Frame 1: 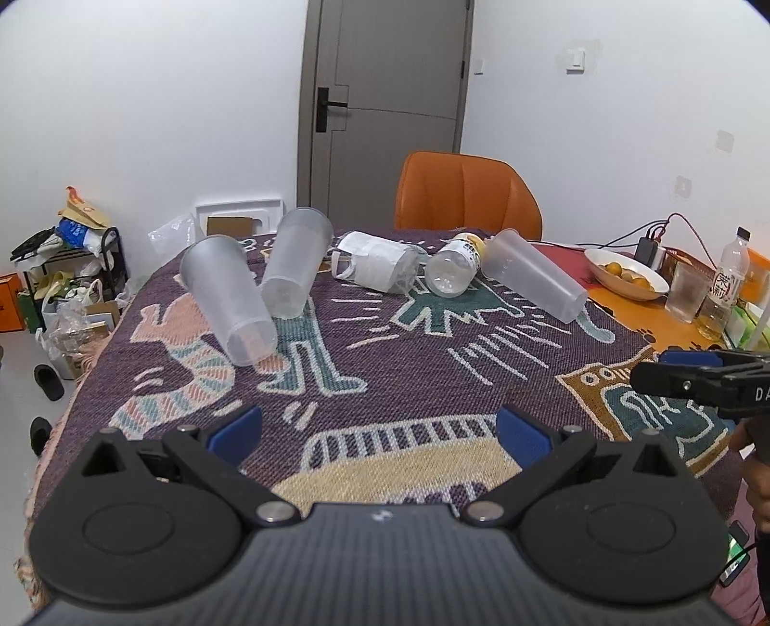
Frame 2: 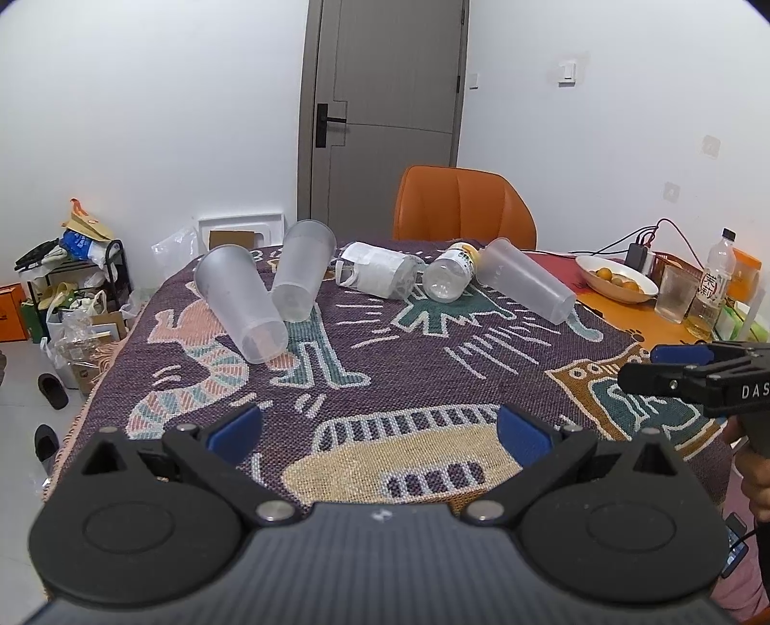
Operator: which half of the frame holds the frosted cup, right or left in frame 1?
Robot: left
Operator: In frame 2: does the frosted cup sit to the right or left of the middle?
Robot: left
